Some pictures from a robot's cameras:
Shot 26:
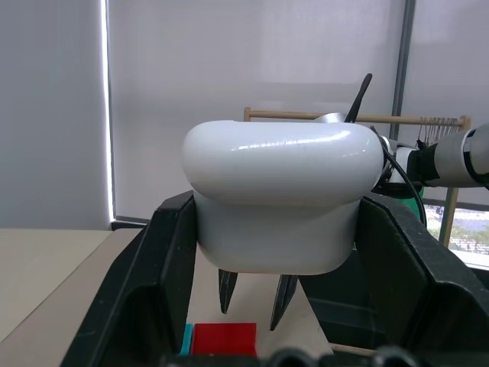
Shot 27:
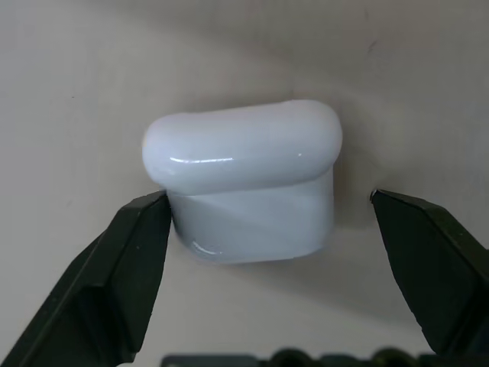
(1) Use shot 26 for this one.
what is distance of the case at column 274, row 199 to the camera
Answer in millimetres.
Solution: 81 mm.
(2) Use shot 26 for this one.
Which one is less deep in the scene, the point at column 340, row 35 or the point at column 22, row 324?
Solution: The point at column 22, row 324.
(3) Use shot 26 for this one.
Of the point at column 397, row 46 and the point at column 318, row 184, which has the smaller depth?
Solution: The point at column 318, row 184.
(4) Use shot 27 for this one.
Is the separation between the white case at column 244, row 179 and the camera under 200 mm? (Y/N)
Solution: Y.
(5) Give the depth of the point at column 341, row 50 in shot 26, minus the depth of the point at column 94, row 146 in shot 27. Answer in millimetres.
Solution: 927 mm.
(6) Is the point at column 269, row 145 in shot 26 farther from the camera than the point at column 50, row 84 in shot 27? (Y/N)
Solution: N.
